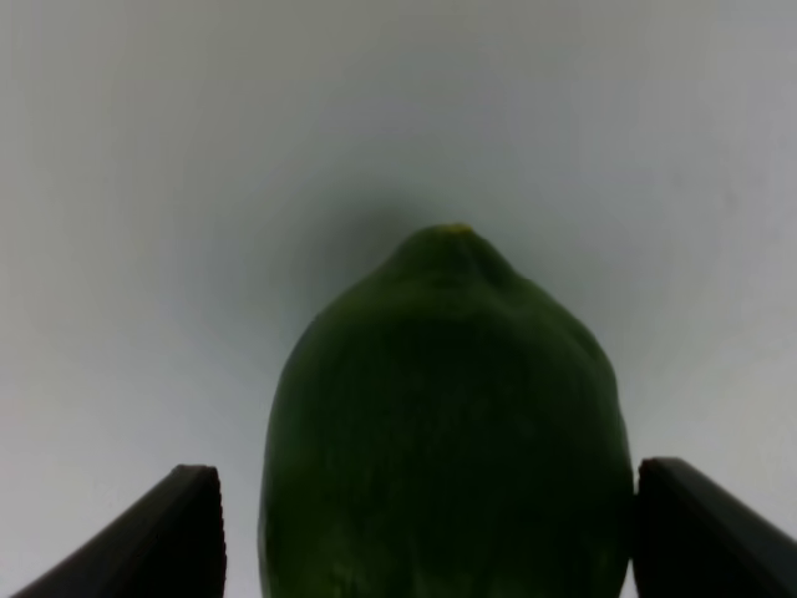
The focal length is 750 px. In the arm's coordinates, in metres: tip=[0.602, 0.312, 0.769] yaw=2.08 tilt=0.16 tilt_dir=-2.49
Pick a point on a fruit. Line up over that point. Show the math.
Fruit: at (447, 436)
Going straight down, the gripper lands at: (425, 418)
Offset right in the picture: about 0.002 m
Offset up in the picture: about 0.020 m (measured in the arm's xy plane; from this camera angle, the point appears below the landing spot)
Picture right, in the arm's axes = (cos(yaw), sin(yaw)) = (cos(2.08), sin(2.08)) = (-0.487, 0.873)
Picture up, in the arm's axes = (-sin(yaw), cos(yaw)) = (-0.873, -0.487)
Move = offset right * picture right + offset up * picture up = 0.002 * (-0.487, 0.873) + 0.020 * (-0.873, -0.487) = (-0.018, -0.008) m
Target = tip + move = (0.602, 0.312) + (-0.018, -0.008) = (0.584, 0.304) m
Length of the move = sqrt((-0.018)^2 + (-0.008)^2) = 0.01970 m
Lined up before the move (within 0.02 m)? 0.01970 < 0.02, so yes
